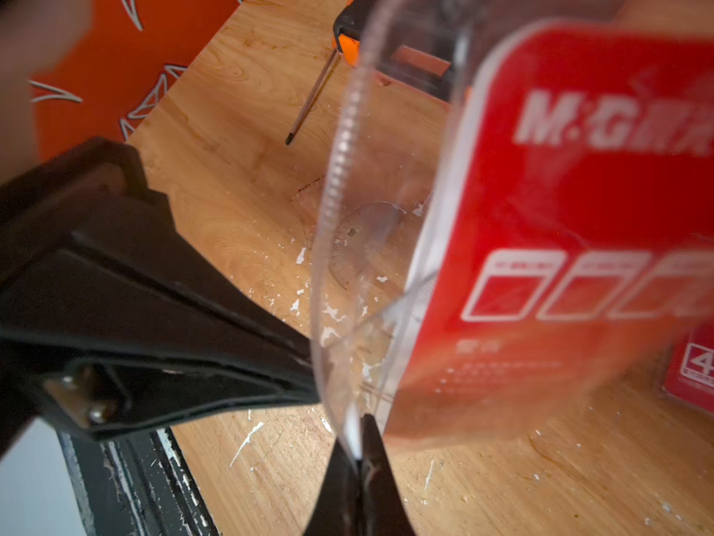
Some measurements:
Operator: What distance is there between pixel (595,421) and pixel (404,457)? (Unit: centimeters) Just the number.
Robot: 14.2
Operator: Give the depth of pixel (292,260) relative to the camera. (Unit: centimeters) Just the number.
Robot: 35.2
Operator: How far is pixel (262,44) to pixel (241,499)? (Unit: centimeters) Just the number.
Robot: 61.0
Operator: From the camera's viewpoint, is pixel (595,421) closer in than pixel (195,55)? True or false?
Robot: true
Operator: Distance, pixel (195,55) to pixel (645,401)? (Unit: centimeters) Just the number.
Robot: 83.5
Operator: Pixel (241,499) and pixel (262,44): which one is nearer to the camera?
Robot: pixel (241,499)
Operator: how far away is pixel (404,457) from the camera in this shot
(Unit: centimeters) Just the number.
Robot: 25.1
